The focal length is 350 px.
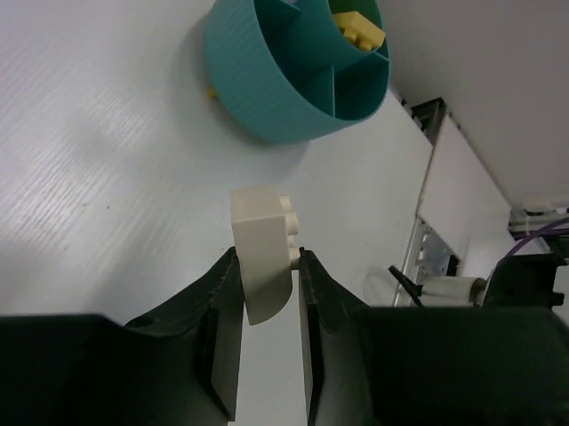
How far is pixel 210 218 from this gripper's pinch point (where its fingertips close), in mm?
151

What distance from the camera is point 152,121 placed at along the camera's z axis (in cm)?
26.5

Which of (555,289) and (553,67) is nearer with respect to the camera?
(555,289)

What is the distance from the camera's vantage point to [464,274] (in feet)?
1.770

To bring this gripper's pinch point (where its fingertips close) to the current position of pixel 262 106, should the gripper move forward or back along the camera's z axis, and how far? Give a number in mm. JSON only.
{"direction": "forward", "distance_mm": 110}

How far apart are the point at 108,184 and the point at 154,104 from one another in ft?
0.237

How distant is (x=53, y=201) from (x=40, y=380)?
0.230 m

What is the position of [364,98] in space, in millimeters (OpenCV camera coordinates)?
(69, -105, 316)

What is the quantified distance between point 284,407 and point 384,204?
25.8 cm

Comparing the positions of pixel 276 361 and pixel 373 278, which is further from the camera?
pixel 373 278

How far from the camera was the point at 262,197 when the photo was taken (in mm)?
136

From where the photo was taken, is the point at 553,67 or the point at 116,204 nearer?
the point at 116,204

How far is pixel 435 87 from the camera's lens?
1.741 ft

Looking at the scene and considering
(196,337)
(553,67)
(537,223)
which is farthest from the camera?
(537,223)

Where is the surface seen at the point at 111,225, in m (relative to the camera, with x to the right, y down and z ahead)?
(-0.122, 0.009, 0.240)

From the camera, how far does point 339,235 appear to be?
1.254ft

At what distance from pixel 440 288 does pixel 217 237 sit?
0.284m

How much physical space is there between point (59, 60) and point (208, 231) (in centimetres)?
15.6

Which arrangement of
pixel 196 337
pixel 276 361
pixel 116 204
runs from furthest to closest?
1. pixel 276 361
2. pixel 116 204
3. pixel 196 337

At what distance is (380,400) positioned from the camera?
0.107 feet

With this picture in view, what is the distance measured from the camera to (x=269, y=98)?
24.8 cm

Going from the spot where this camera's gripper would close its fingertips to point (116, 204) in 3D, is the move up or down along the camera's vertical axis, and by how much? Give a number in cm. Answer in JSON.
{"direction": "up", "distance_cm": 2.5}

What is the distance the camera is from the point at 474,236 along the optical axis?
0.574 metres

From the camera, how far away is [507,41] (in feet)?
1.426

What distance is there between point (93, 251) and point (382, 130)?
36.3 cm

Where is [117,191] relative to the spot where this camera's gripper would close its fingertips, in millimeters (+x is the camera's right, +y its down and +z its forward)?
(-114, -34, 96)

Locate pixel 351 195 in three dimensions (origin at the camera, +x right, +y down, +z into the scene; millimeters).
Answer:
(73, -20, 402)
